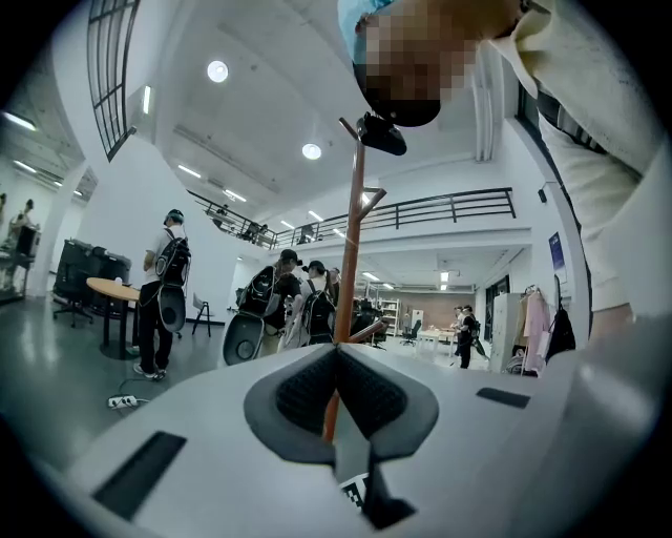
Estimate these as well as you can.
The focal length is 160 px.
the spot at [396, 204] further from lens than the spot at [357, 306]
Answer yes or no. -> yes
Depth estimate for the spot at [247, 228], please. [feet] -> 19.7 ft
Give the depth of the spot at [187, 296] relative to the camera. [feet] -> 9.1 ft
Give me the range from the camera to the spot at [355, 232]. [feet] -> 1.2 ft
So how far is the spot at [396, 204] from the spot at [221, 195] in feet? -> 28.1 ft
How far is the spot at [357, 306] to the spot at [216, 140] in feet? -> 24.2 ft
